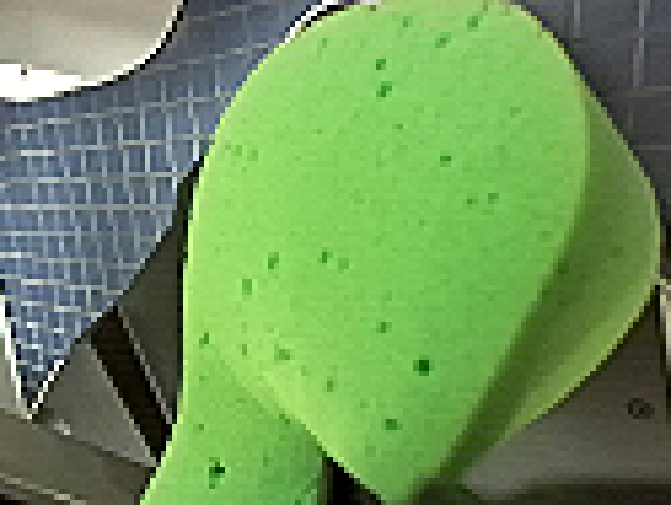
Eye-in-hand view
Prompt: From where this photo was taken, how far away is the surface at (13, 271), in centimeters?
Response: I'd say 95.7 cm.

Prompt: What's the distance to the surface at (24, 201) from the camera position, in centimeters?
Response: 88.6 cm.

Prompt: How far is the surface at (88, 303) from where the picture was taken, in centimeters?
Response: Maybe 87.5 cm.

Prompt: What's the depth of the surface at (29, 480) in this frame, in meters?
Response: It's about 0.235 m away.

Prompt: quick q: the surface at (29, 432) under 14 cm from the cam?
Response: no

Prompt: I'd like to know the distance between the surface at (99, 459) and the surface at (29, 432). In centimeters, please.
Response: Approximately 4.2 cm.

